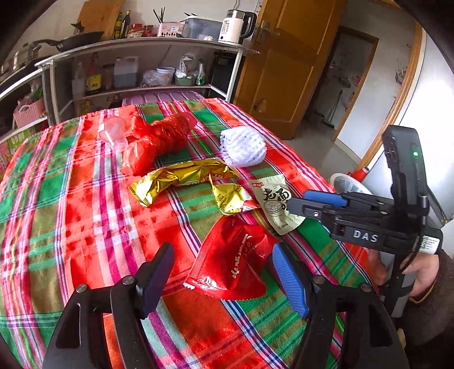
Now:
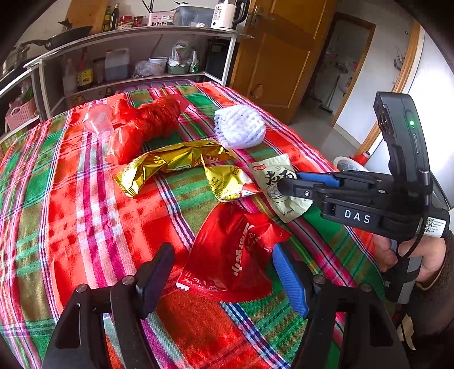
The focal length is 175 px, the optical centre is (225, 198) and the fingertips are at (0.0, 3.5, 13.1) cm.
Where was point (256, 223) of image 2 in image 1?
[253, 233]
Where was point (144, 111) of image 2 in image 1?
[157, 127]
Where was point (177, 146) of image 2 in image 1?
[188, 164]
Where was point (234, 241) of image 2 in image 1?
[233, 248]
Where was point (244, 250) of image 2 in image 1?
[242, 256]
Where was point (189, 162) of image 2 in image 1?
[197, 178]
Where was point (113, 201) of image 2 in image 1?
[128, 209]
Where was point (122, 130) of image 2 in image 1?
[137, 145]
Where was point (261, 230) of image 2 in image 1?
[257, 239]
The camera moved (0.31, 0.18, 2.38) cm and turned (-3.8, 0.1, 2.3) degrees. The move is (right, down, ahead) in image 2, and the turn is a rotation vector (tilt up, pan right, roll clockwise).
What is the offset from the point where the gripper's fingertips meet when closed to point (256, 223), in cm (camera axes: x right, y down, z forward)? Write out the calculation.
Match in image 1: (253, 233)
Lens distortion: small
With the camera's turn undone = (253, 233) rotated by (3.8, -0.1, -2.3) degrees = (254, 220)
Disparity in y = 220 - 223 = -3 px, too small to triangulate
Depth: about 13.6 cm
Right of the camera = (x - centre x) * depth / focal length = (256 - 225) * 13.6 / 175 = 2.4 cm
Down from the camera = (y - centre y) * depth / focal length = (223 - 198) * 13.6 / 175 = 1.9 cm
From the fingertips = (right, down, depth) - fingertips = (2.4, 1.9, 13.6) - (0.0, 3.5, 13.1) = (2.4, -1.6, 0.5) cm
If I closed now, would that point be between the fingertips? maybe
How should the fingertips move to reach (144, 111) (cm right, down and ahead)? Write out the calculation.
Match in image 1: (157, 127)
Lens distortion: too large to triangulate
Depth: about 16.5 cm
Right of the camera: about -9.2 cm
Down from the camera: about -9.9 cm
From the fingertips = (right, down, depth) - fingertips = (-9.2, -9.9, 16.5) - (0.0, 3.5, 13.1) = (-9.2, -13.4, 3.4) cm
If I closed now, would that point be between the fingertips? no
